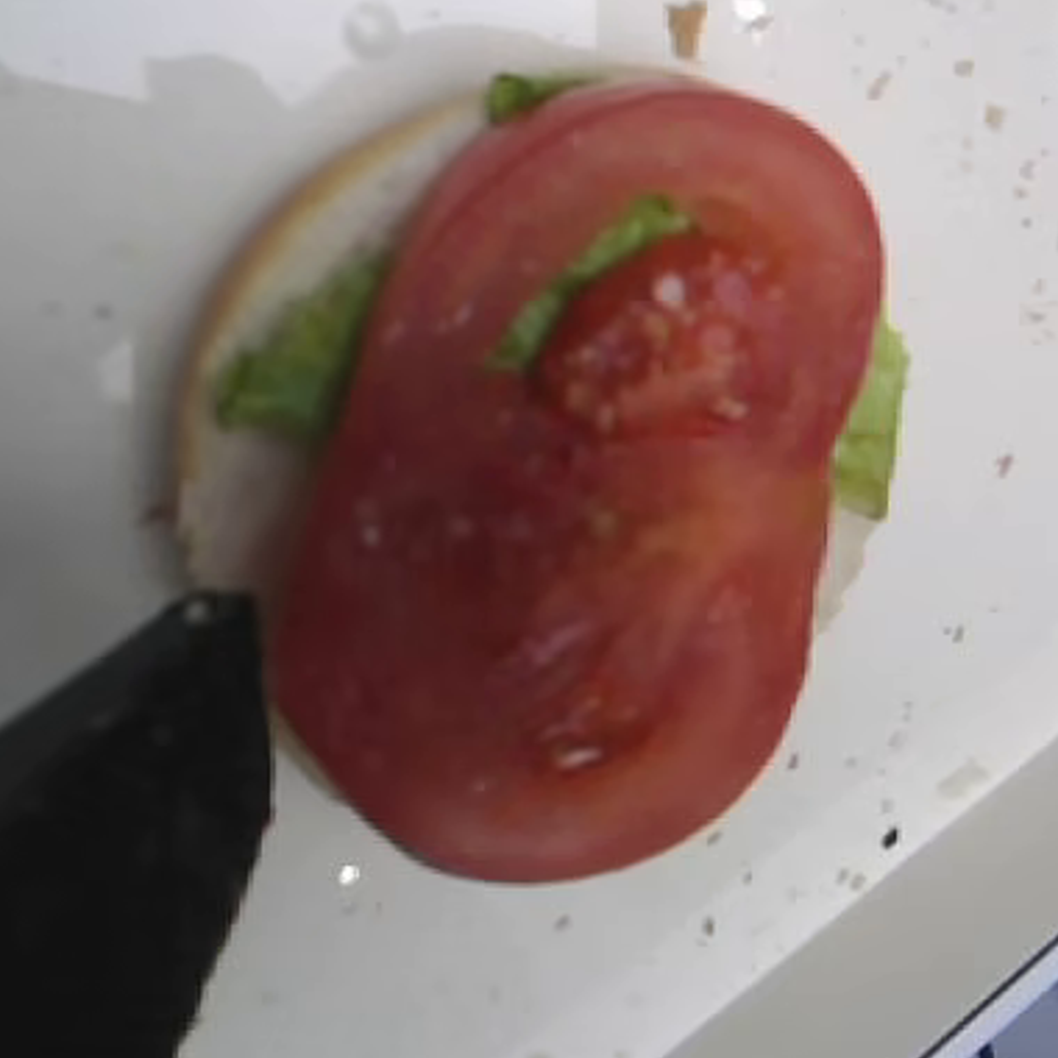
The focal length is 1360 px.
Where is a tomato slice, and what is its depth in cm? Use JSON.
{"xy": [594, 477], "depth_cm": 14.3}
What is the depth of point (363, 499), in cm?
13.5
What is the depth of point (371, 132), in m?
0.148
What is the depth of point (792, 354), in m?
0.152
